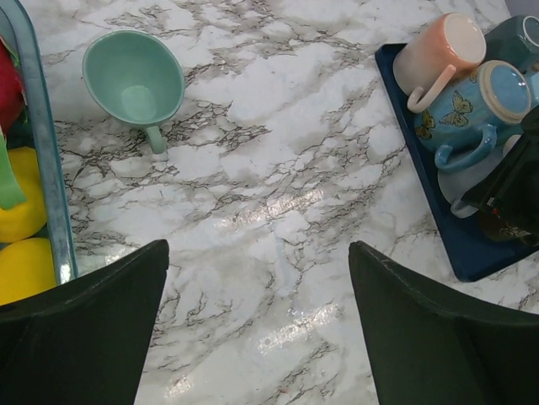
Q1. Which side of the image, right or left, is nearer to the handle @ <416, 105>?
A1. Right

Q2. If a left-to-right scan line sweeps across the photo, does it pass the gripper before or after the teal mug @ <133, 76>?
A2. After

Q3. Which would be the incorrect pick if the instruction was 'take the one on the left in this view', the handle @ <416, 105> or the teal mug @ <133, 76>?
A3. The handle

Q4. If the robot grabbed at the view's centre and missed the teal bin @ <36, 134>, which way should the next attempt move, left or right?
A4. Left

